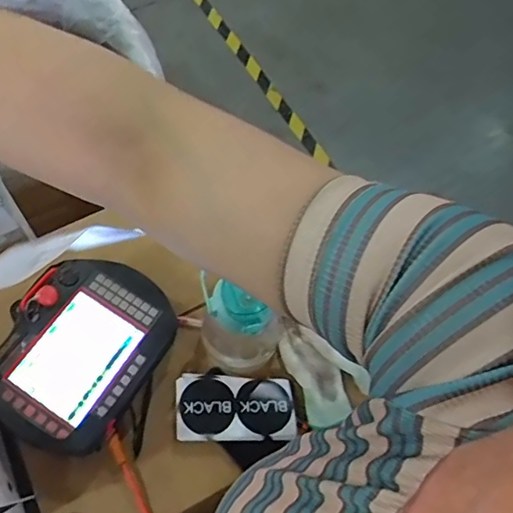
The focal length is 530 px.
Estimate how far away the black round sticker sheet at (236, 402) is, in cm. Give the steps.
Endpoints: (175, 406), (294, 406)
True span ≈ 17.4 cm
Span in pixels = 294 − 175 = 119 px
Depth = focal length × true span / span in pixels = 530 × 17.4 / 119 = 77.5 cm
